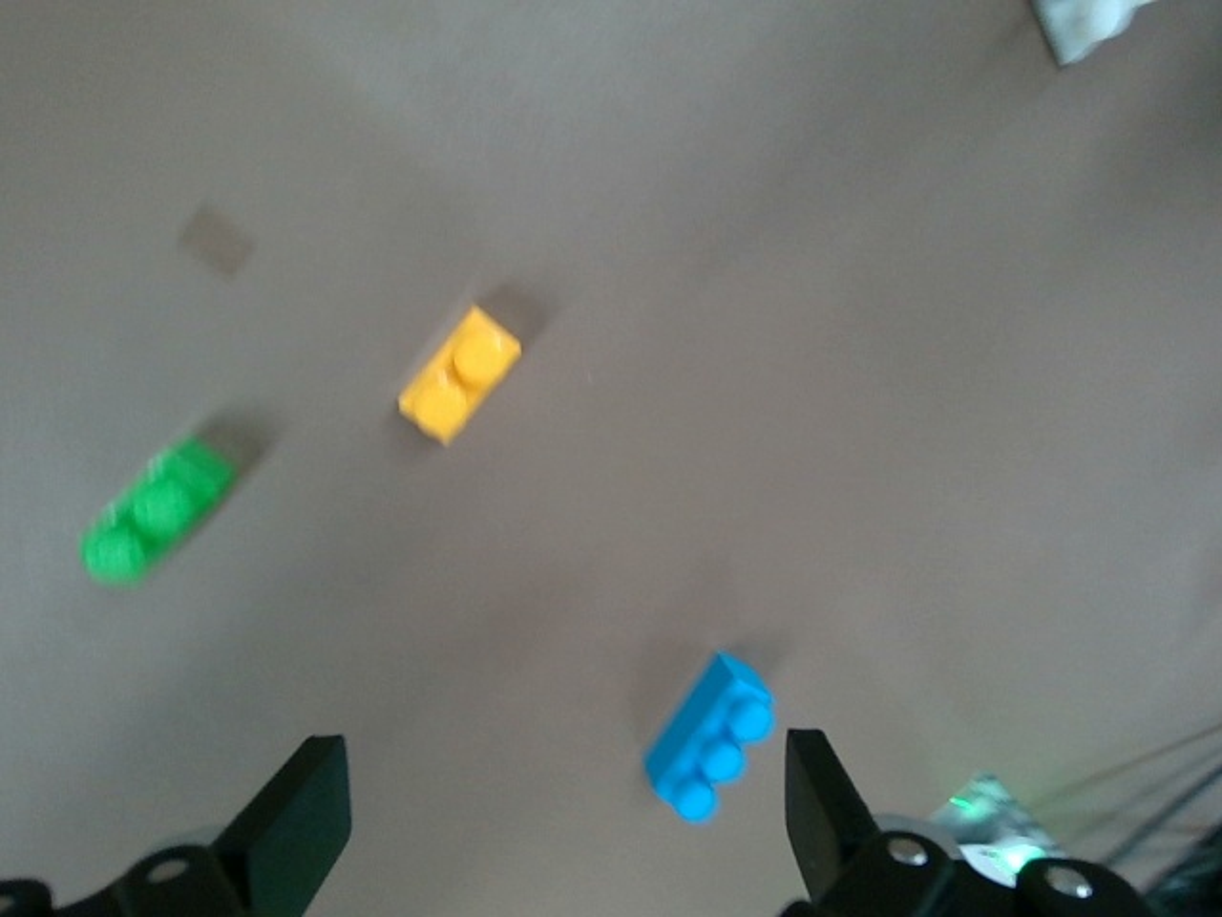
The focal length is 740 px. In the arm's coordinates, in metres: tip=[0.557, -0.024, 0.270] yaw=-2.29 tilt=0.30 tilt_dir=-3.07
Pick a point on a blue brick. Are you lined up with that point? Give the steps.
Blue brick: pixel (697, 753)
Where the gripper would land: (493, 440)
Gap right in the image: about 0.112 m
Gap up in the image: about -0.207 m
Image right, in the arm's axes = (cos(yaw), sin(yaw)) = (cos(-2.29), sin(-2.29)) = (-0.659, -0.752)
Image up, in the arm's axes = (-sin(yaw), cos(yaw)) = (0.752, -0.659)
Move = gap right * image right + gap up * image up = 0.112 * (-0.659, -0.752) + (-0.207) * (0.752, -0.659) = (-0.229, 0.052) m
Target = tip + move = (0.557, -0.024) + (-0.229, 0.052) = (0.328, 0.028) m
Length of the move = sqrt((-0.229)^2 + 0.052^2) = 0.235 m
Lined up (within 0.02 m)? 0.235 >= 0.02, so no
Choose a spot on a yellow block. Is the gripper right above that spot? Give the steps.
Yellow block: pixel (478, 354)
Where the gripper would land: (493, 440)
Gap right in the image: about -0.006 m
Gap up in the image: about 0.054 m
Image right, in the arm's axes = (cos(yaw), sin(yaw)) = (cos(-2.29), sin(-2.29)) = (-0.659, -0.752)
Image up, in the arm's axes = (-sin(yaw), cos(yaw)) = (0.752, -0.659)
Move = gap right * image right + gap up * image up = -0.006 * (-0.659, -0.752) + 0.054 * (0.752, -0.659) = (0.045, -0.031) m
Target = tip + move = (0.557, -0.024) + (0.045, -0.031) = (0.602, -0.055) m
Length of the move = sqrt(0.045^2 + (-0.031)^2) = 0.055 m
Lined up (within 0.02 m)? 0.055 >= 0.02, so no
